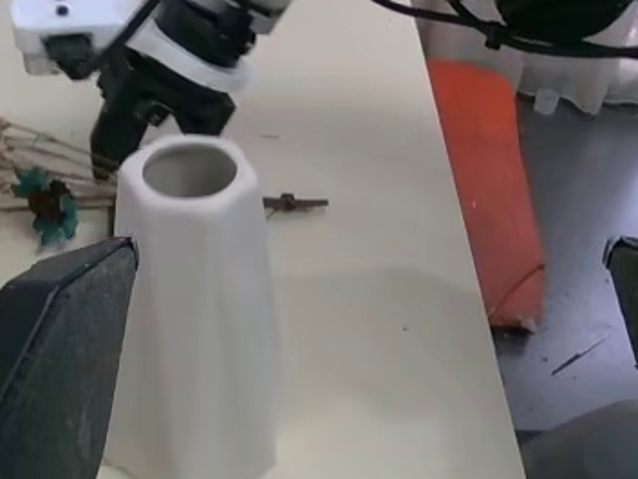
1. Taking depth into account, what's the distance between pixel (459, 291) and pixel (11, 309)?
33.7 centimeters
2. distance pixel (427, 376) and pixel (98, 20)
24.8 centimeters
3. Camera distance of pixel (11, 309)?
7.4 centimeters
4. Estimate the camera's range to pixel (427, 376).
34.6 centimeters
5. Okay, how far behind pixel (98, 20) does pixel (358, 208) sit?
7.2 centimeters
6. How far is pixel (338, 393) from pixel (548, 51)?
21.5 centimeters
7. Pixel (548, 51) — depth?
38.6 centimeters
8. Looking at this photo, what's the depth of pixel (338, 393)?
33.5 centimeters
